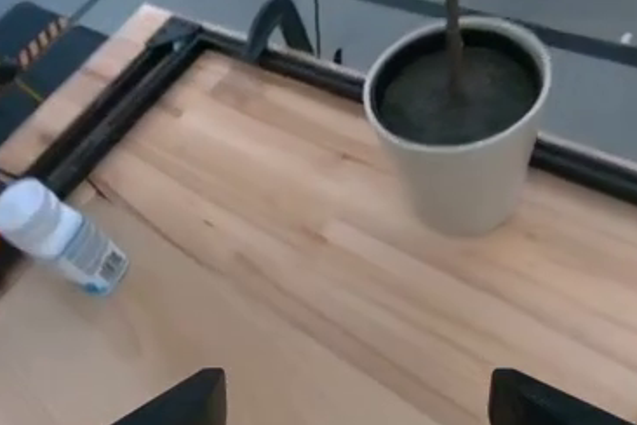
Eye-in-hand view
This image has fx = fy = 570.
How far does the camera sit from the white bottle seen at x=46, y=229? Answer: About 34 cm
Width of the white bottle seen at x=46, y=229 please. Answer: About 4 cm
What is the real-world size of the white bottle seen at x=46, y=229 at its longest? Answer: About 9 cm
